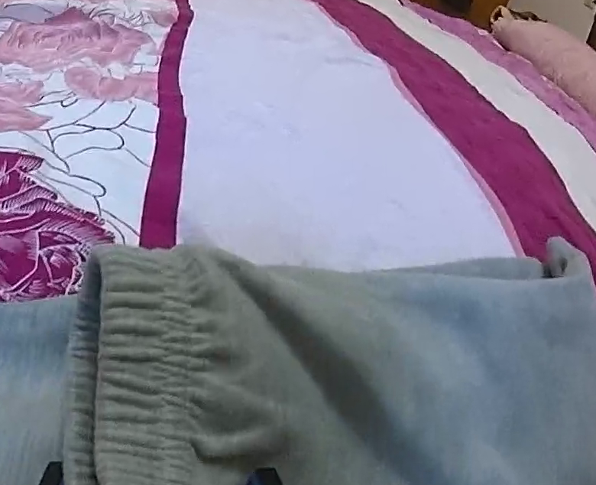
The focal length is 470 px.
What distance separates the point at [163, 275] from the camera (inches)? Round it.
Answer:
5 in
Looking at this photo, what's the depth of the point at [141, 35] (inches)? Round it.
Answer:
14 in
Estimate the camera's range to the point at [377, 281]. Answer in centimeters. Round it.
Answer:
19 cm
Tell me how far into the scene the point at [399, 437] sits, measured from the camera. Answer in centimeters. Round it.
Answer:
13 cm
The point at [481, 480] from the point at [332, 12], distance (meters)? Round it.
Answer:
0.70 m
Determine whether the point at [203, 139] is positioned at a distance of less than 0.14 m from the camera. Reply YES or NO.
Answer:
NO
